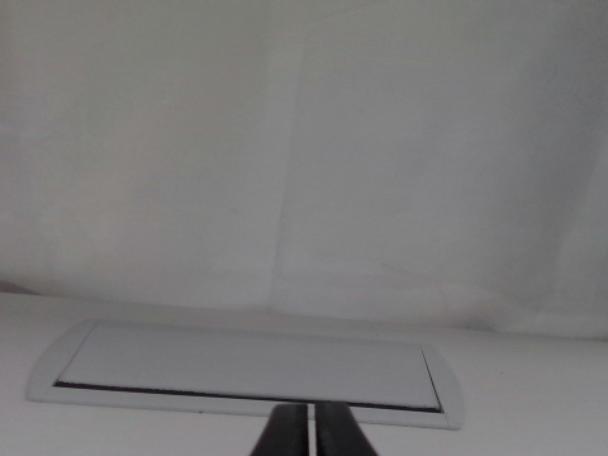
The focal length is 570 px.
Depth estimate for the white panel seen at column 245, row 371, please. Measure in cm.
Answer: Around 47 centimetres.
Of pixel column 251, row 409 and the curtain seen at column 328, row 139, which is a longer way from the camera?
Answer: The curtain seen at column 328, row 139 is more distant.
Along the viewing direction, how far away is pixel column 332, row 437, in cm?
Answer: That's 8 centimetres.
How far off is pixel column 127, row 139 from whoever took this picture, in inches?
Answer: 20 inches from the camera.
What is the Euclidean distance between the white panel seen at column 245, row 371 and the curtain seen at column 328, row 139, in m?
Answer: About 0.21 metres, straight-line.
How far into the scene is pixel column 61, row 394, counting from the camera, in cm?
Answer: I'd say 43 centimetres.
